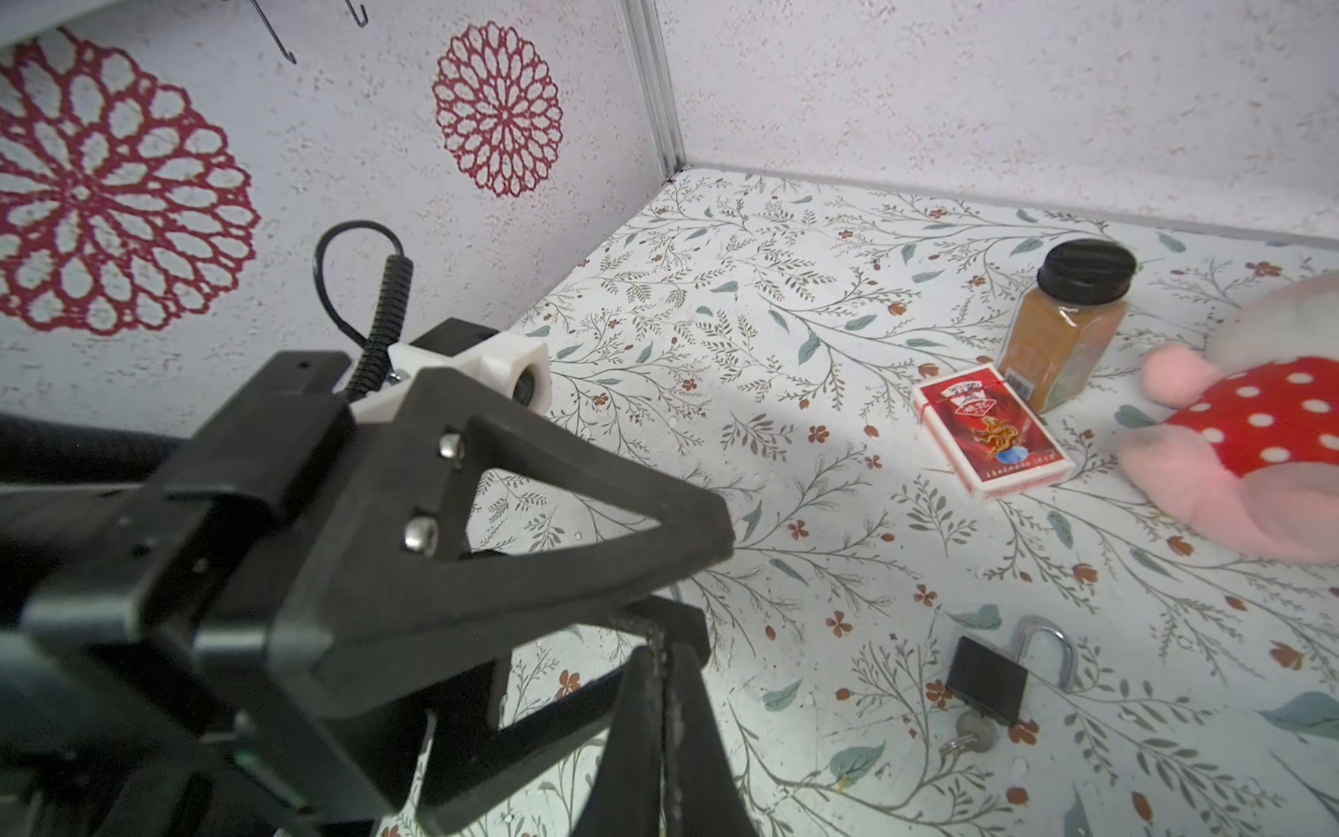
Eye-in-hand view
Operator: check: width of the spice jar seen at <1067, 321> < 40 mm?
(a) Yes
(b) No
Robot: b
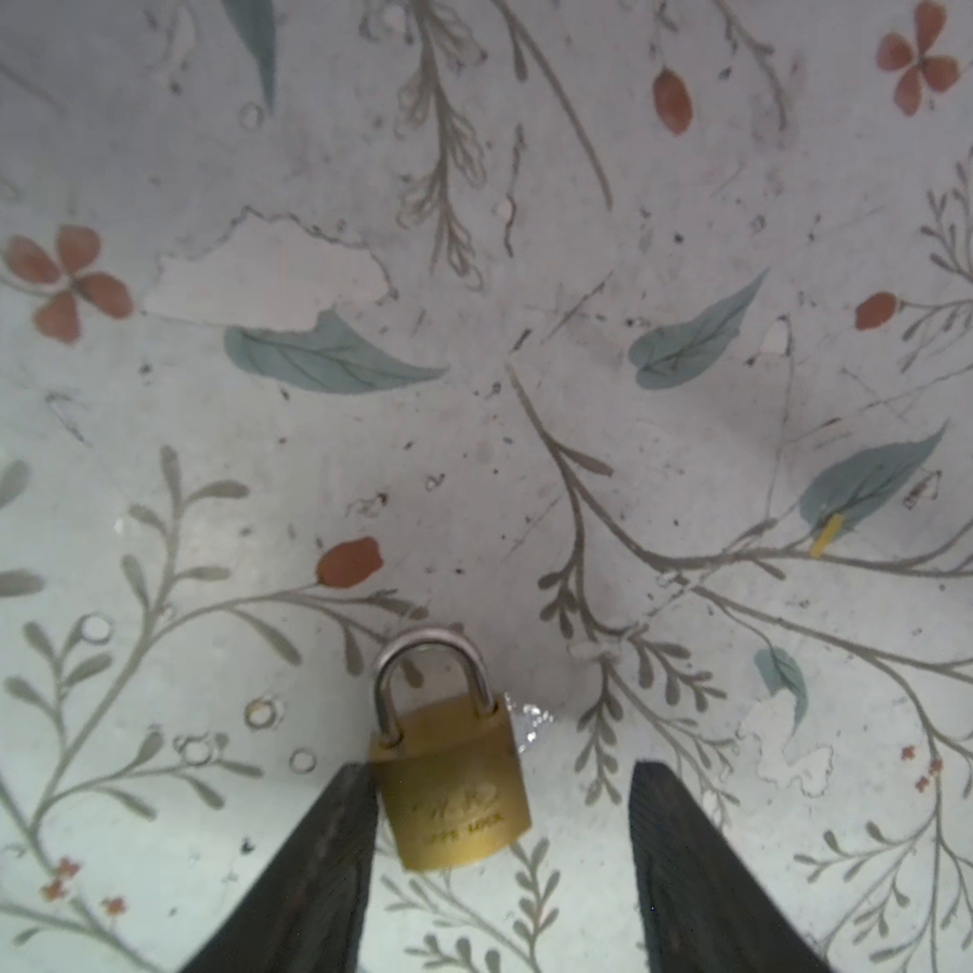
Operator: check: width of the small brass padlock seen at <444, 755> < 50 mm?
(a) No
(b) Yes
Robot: b
